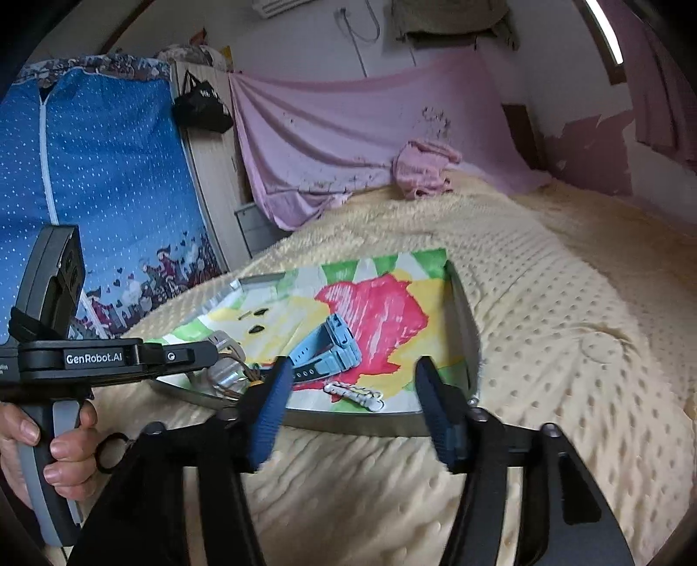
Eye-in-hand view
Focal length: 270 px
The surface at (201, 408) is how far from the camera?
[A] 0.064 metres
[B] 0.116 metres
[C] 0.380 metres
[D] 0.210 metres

[D]

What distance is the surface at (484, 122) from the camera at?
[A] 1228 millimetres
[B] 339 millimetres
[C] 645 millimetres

[A]

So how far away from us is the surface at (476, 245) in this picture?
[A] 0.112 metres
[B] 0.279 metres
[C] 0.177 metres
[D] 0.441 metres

[D]

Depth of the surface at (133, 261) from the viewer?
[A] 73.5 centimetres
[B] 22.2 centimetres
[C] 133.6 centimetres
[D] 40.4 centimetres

[A]

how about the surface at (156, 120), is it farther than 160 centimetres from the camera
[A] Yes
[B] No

[B]

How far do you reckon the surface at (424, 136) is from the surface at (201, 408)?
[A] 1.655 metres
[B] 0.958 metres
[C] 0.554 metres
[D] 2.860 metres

[A]

